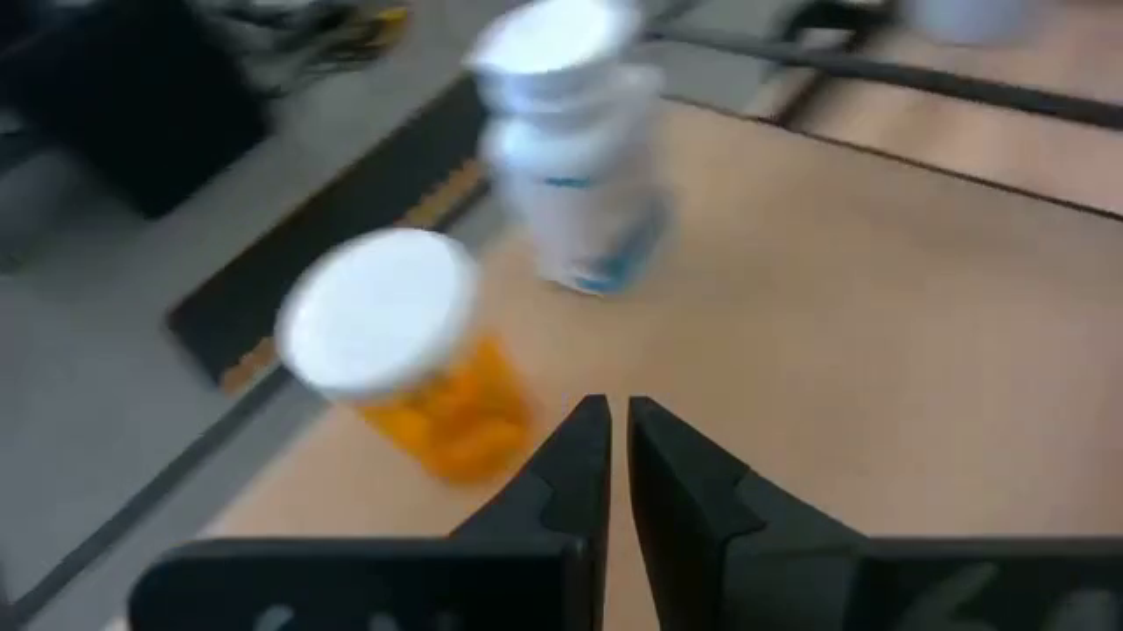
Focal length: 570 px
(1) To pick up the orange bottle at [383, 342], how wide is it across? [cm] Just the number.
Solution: 4.3
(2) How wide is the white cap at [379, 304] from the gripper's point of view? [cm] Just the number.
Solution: 4.7
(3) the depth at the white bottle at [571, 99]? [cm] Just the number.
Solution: 14.2
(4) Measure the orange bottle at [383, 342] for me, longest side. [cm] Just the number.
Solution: 7.6
